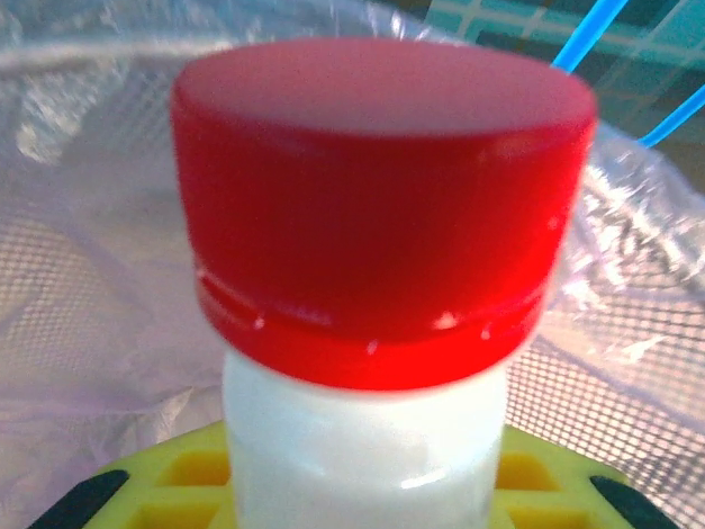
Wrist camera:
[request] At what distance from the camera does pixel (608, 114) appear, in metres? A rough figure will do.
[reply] about 0.31 m
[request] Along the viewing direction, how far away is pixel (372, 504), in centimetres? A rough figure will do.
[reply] about 5 cm
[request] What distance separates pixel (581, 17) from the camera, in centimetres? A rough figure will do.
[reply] about 24 cm
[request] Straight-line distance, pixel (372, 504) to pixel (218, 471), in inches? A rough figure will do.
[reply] about 1 in
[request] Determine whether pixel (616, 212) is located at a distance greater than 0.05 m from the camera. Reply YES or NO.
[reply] YES
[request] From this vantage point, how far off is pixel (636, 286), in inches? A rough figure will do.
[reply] about 5 in
